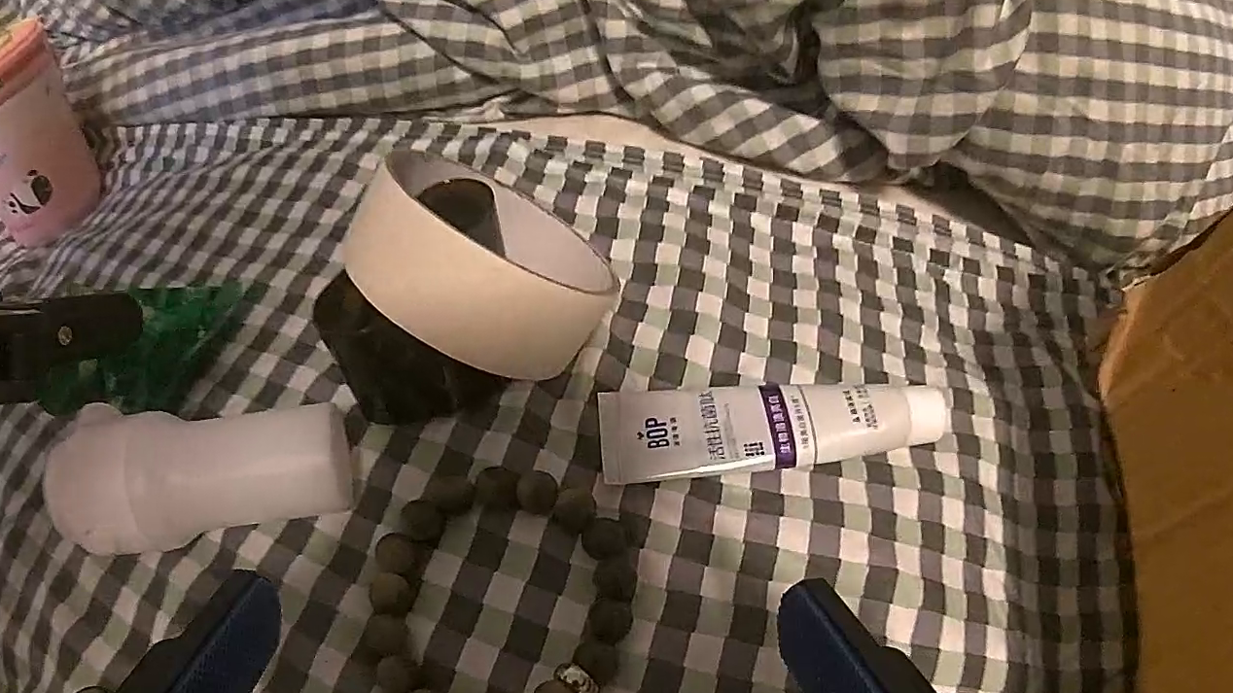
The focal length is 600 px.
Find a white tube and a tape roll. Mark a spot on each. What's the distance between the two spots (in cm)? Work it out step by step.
White tube: at (669, 433), depth ~ 17.9 cm
Tape roll: at (518, 311), depth ~ 15.1 cm
Offset across the image ~ 5.5 cm
Depth offset = 17.9 - 15.1 = 2.8 cm
Straight-line distance = sqrt(offset across the image**2 + depth offset**2) = sqrt(5.5**2 + 2.8**2) = 6.2 cm
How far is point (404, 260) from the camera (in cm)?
14.6
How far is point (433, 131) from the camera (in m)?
0.282
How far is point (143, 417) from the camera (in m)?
0.151
